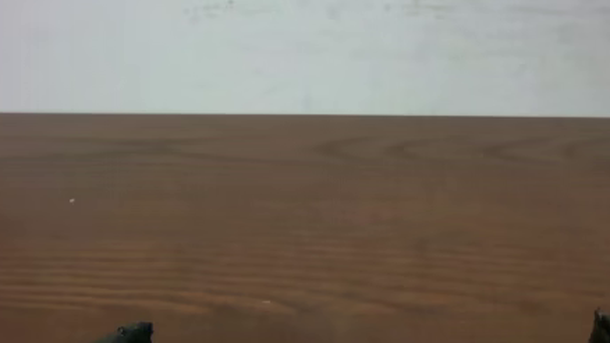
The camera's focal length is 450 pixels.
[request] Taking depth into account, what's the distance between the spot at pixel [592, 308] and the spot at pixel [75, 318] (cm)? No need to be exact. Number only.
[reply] 37
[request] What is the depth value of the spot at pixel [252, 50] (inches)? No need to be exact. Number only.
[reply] 23
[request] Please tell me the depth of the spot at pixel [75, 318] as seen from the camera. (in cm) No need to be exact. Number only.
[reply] 33
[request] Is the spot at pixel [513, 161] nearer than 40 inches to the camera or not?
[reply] Yep.
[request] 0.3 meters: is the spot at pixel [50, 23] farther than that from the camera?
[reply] Yep.
